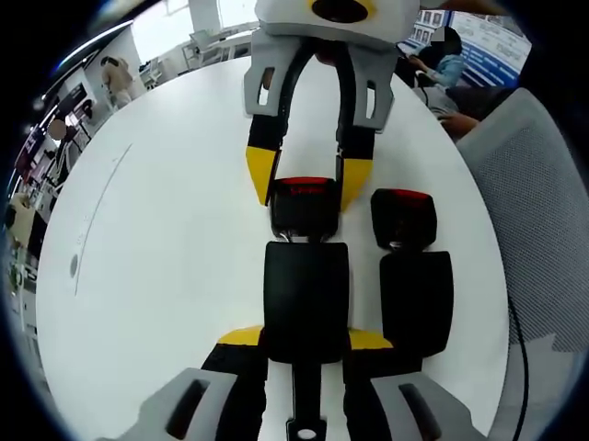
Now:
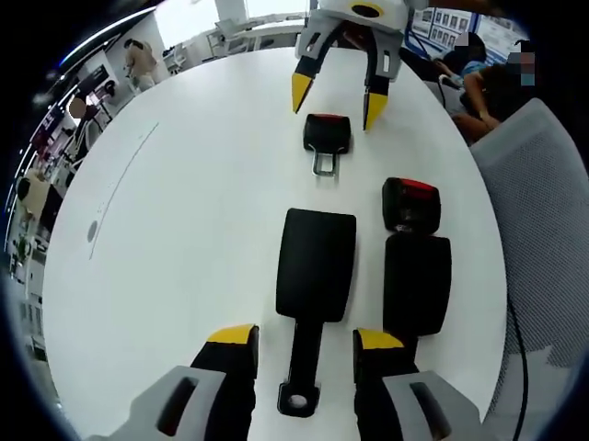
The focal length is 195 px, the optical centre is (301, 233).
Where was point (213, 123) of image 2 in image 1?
[186, 142]
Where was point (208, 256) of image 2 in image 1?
[188, 292]
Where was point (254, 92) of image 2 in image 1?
[228, 105]
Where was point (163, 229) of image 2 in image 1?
[140, 262]
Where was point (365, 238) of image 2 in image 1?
[356, 260]
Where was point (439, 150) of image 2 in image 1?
[426, 152]
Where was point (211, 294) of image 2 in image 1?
[195, 332]
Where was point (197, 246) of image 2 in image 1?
[176, 281]
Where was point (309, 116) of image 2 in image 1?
moved
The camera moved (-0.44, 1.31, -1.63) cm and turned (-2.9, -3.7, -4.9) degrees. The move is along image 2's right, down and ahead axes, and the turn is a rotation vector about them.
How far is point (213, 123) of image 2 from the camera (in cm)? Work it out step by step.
In image 1: (186, 142)
Lens distortion: too large to triangulate
Depth by eye ≈ 23.8 cm
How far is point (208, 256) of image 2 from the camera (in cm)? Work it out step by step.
In image 1: (188, 292)
Lens distortion: too large to triangulate
Depth by eye ≈ 16.2 cm
